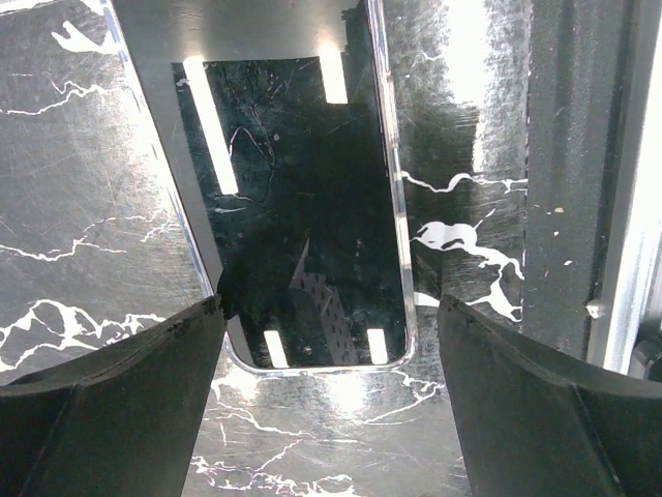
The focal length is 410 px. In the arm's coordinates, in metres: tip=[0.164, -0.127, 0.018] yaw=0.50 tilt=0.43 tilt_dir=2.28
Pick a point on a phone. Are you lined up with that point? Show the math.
Phone: at (270, 109)
Spot straight below the gripper: (329, 295)
Offset right in the image ≈ -0.019 m
Offset up in the image ≈ 0.067 m
Image right, in the arm's axes = (cos(yaw), sin(yaw)) = (cos(0.50), sin(0.50)) = (0.878, 0.479)
Image up, in the arm's axes = (-sin(yaw), cos(yaw)) = (-0.479, 0.878)
Move = offset right · image right + offset up · image up = -0.019 · (0.878, 0.479) + 0.067 · (-0.479, 0.878) = (-0.049, 0.050) m
Goal = tip + move = (0.164, -0.127) + (-0.049, 0.050) = (0.115, -0.077) m
Distance to move = √((-0.049)² + 0.050²) = 0.070 m
Lined up (within 0.02 m)? 0.070 ≥ 0.02, so no
